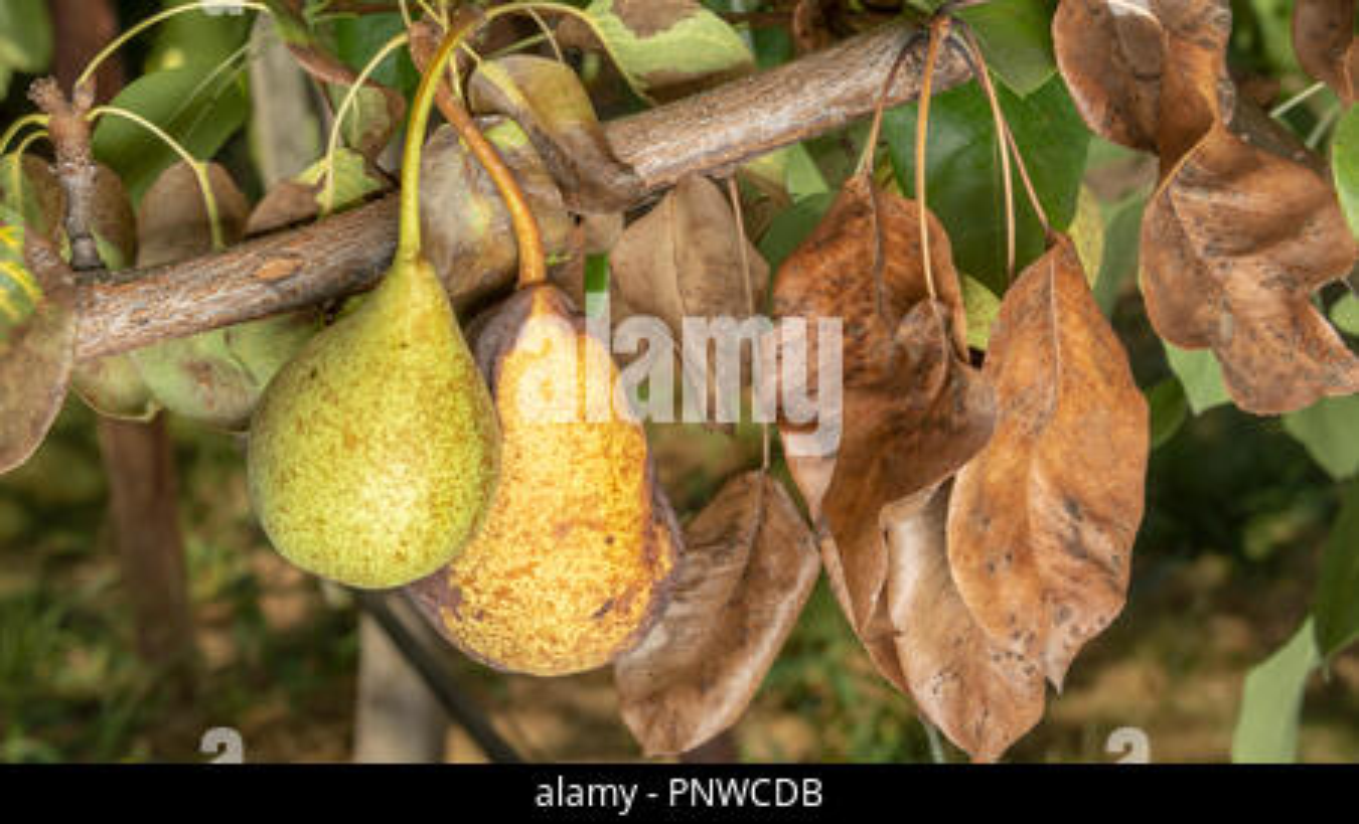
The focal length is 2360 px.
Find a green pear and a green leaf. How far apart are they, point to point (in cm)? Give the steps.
Green pear: pixel (375, 442), depth ≈ 51.9 cm
Green leaf: pixel (979, 170), depth ≈ 63.3 cm
Difference across the image ≈ 16.4 cm
Depth difference = 63.3 − 51.9 = 11.4 cm
Distance = √(difference across the image² + depth difference²) = √(16.4² + 11.4²) = 20.0 cm
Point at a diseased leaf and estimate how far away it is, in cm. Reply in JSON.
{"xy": [877, 390], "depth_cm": 54.1}
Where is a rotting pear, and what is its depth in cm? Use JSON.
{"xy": [557, 508], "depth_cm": 53.7}
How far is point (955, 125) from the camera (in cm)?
63.8
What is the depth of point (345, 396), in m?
0.521
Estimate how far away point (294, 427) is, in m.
0.526
